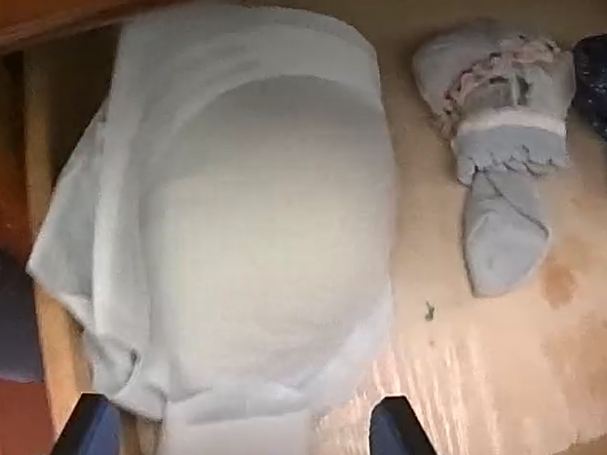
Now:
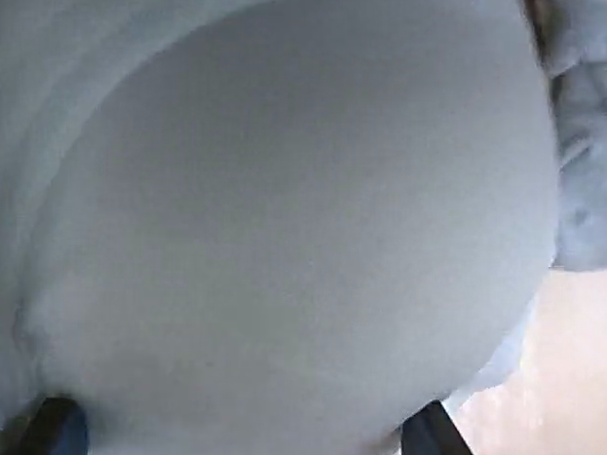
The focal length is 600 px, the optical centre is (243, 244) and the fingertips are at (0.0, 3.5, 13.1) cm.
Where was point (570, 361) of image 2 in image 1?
[506, 356]
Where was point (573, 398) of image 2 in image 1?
[514, 381]
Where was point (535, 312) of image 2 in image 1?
[474, 324]
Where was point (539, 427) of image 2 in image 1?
[491, 399]
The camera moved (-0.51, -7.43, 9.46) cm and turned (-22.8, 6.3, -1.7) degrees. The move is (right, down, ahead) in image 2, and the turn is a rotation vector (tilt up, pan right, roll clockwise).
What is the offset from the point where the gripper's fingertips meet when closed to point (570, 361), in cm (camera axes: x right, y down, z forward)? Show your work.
Match in image 1: (506, 356)
Lens distortion: large, but it mostly cancels out here
With the camera's turn undone = (506, 356) rotated by (22.8, -6.3, 1.7) degrees = (431, 121)
Parallax in y = 121 − 361 = -240 px
Pixels from centre = 121 − 244 = -123 px
Depth = (focal length × move down − pixels from centre × move ahead) ÷ parallax = (600 × (-7.43) − (-123) × 9.46) ÷ (-240) = (-4458 − (-1163.58)) ÷ (-240) = -3294.42 ÷ (-240) = 13.7 cm
Right of the camera ≈ 8.4 cm
Down from the camera ≈ 3.1 cm
Offset = (right, down, depth) − fingertips = (8.4, 3.1, 13.7) − (0.0, 3.5, 13.1) = (8.4, -0.4, 0.6) cm
Would closing now pinch that exact spot? no
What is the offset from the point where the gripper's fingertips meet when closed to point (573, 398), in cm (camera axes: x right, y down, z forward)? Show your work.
Match in image 1: (514, 381)
Lens distortion: large, but it mostly cancels out here
With the camera's turn undone = (514, 381) rotated by (22.8, -6.3, 1.7) degrees = (434, 145)
Parallax in y = 145 − 398 = -253 px
Pixels from centre = 145 − 244 = -99 px
Depth = (focal length × move down − pixels from centre × move ahead) ÷ parallax = (600 × (-7.43) − (-99) × 9.46) ÷ (-253) = (-4458 − (-936.54)) ÷ (-253) = -3521.46 ÷ (-253) = 13.9 cm
Right of the camera ≈ 8.8 cm
Down from the camera ≈ 4.1 cm
Offset = (right, down, depth) − fingertips = (8.8, 4.1, 13.9) − (0.0, 3.5, 13.1) = (8.8, 0.6, 0.8) cm
Would closing now pinch that exact spot? no
